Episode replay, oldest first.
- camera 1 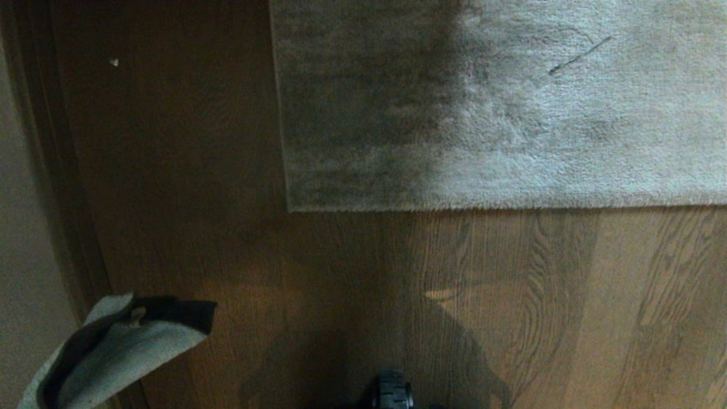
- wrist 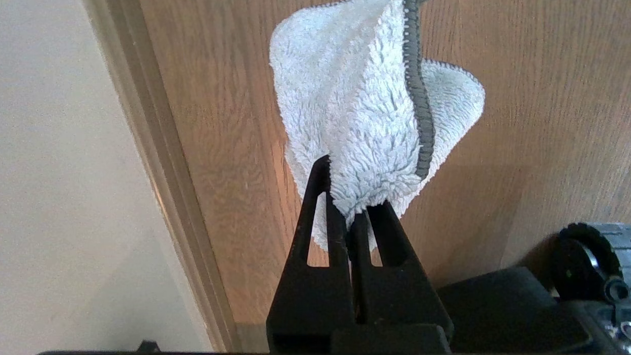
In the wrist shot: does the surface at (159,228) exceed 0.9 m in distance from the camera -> no
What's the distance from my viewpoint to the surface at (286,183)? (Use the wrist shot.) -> Along the camera's viewing axis, the surface at (286,183) is 0.509 m out.
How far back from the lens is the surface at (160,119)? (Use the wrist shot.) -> Along the camera's viewing axis, the surface at (160,119) is 0.435 m out.
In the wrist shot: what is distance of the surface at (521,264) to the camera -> The surface at (521,264) sits 0.551 m from the camera.
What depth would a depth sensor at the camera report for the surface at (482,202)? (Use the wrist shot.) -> The distance between the lens and the surface at (482,202) is 0.499 m.
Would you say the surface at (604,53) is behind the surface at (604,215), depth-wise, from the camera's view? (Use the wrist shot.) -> no
